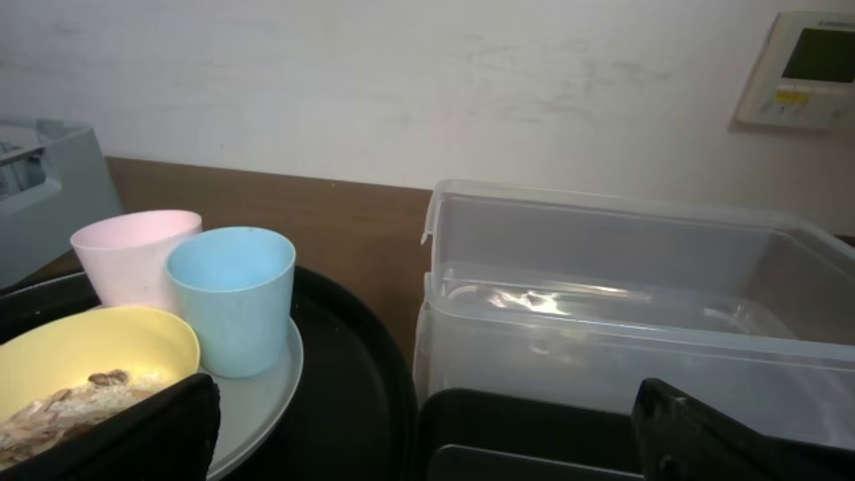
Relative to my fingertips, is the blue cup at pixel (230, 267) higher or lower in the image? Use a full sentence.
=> The blue cup at pixel (230, 267) is higher in the image.
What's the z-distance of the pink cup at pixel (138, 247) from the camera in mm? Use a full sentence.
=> The pink cup at pixel (138, 247) lies at roughly 261mm from the camera.
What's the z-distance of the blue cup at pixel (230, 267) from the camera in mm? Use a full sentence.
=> The blue cup at pixel (230, 267) lies at roughly 301mm from the camera.
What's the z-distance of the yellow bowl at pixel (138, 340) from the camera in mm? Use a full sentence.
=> The yellow bowl at pixel (138, 340) lies at roughly 269mm from the camera.
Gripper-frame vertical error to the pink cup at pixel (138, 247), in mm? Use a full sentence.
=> The up/down offset of the pink cup at pixel (138, 247) from the tool axis, in the gripper's frame, is 42mm down.
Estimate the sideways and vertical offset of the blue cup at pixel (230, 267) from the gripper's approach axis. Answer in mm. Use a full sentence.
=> The sideways and vertical offset from the gripper's axis to the blue cup at pixel (230, 267) is 136mm left and 72mm down.
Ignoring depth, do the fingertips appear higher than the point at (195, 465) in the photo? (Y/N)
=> Y.
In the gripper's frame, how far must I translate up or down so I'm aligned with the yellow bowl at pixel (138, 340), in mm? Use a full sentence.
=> The gripper's vertical error to the yellow bowl at pixel (138, 340), expressed in its own frame, is 98mm down.
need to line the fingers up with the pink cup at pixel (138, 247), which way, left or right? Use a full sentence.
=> Relative to my fingers, the pink cup at pixel (138, 247) is on my left.
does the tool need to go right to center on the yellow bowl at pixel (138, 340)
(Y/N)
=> N
